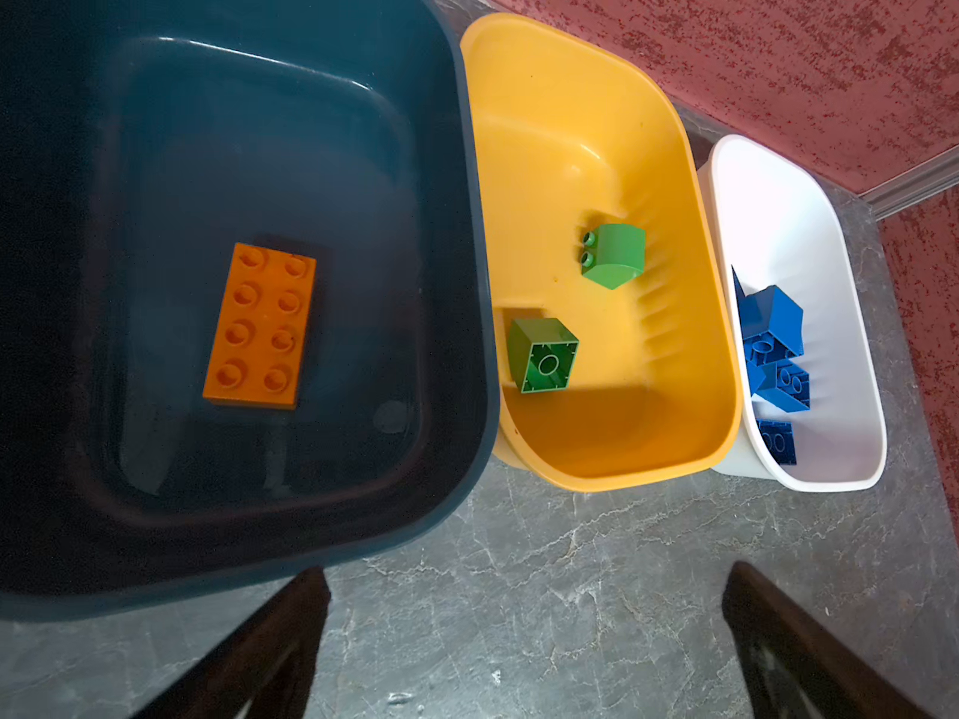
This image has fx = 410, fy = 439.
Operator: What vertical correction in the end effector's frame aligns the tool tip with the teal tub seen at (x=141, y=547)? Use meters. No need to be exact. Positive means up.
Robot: -0.03
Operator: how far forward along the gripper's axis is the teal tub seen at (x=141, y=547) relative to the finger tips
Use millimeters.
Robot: 38
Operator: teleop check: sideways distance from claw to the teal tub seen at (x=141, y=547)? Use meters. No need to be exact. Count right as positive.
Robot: -0.13
